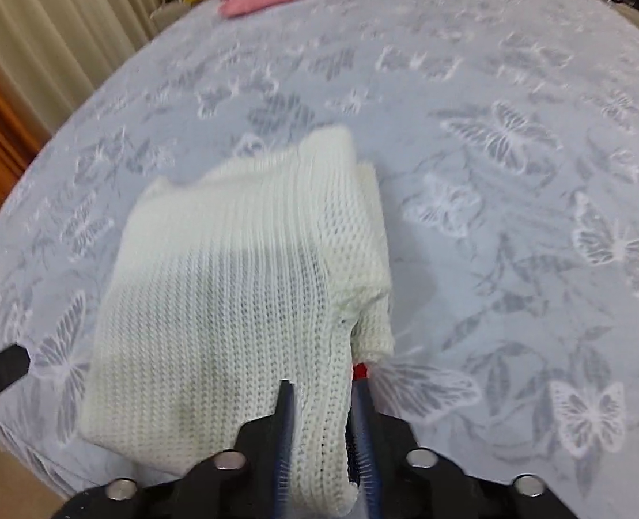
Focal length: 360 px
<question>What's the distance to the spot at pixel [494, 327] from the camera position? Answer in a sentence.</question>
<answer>The spot at pixel [494, 327] sits 23.3 cm from the camera.</answer>
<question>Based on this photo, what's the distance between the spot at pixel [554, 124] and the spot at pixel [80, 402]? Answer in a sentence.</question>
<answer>The actual distance between the spot at pixel [554, 124] and the spot at pixel [80, 402] is close to 60.9 cm.</answer>
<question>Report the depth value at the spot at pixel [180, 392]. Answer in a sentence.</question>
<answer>The depth of the spot at pixel [180, 392] is 19.5 cm.</answer>
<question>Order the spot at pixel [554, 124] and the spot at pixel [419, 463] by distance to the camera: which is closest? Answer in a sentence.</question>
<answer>Of the spot at pixel [554, 124] and the spot at pixel [419, 463], the camera is closer to the spot at pixel [419, 463].</answer>
